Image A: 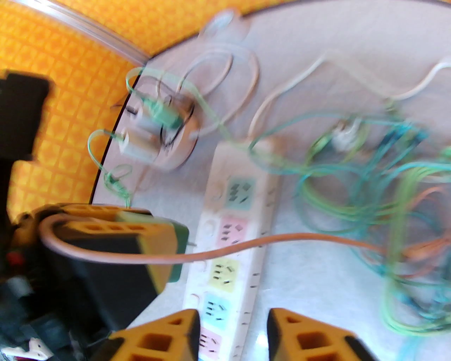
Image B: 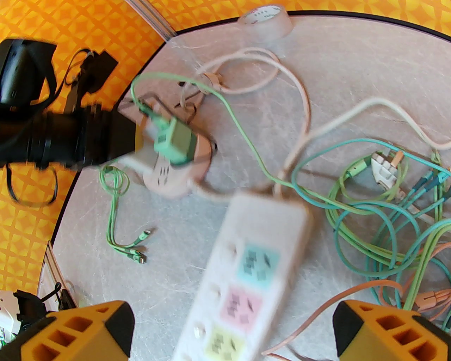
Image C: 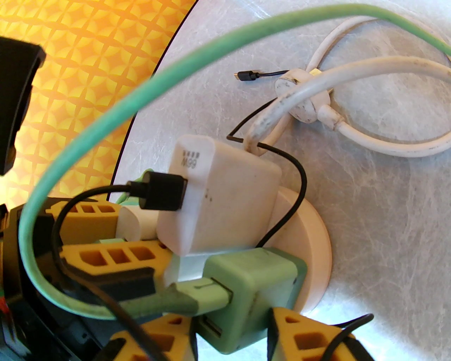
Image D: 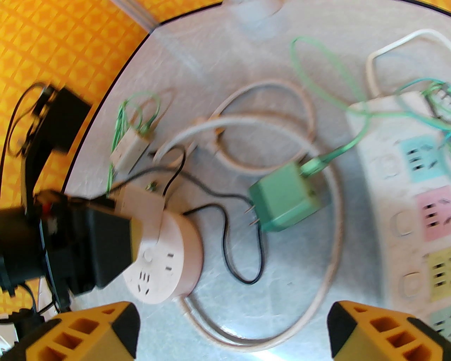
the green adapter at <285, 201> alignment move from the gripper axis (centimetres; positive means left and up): (-4, 0)
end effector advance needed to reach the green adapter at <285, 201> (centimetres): 9
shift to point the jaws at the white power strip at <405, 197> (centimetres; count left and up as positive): (-12, 2)
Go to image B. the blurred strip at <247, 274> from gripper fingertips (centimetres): 11
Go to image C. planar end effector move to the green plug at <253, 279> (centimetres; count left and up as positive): (-1, 2)
